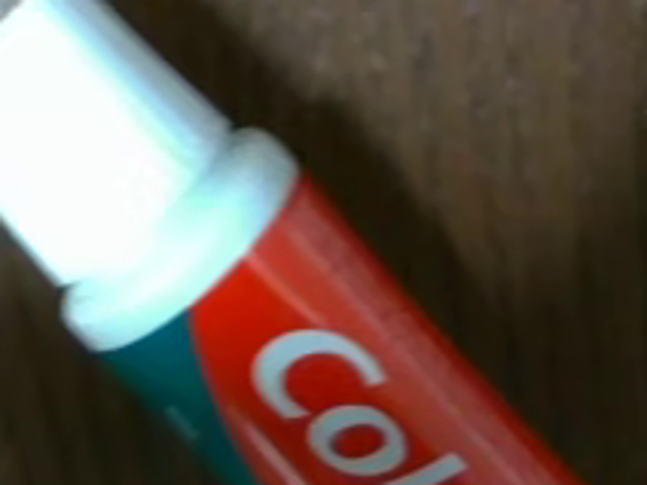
Q: What depth would a depth sensor at the camera report for point (172, 80)? A rough figure will do.
A: 79 millimeters
Q: Work out how far point (398, 358) is from the camera's viewpoint. A rough figure will do.
A: 81 millimeters
Q: At what distance from the camera does point (627, 474) appear? A rough figure will do.
A: 108 millimeters
Q: Please report the distance between the lens and point (526, 300). A rough figure will do.
A: 101 millimeters
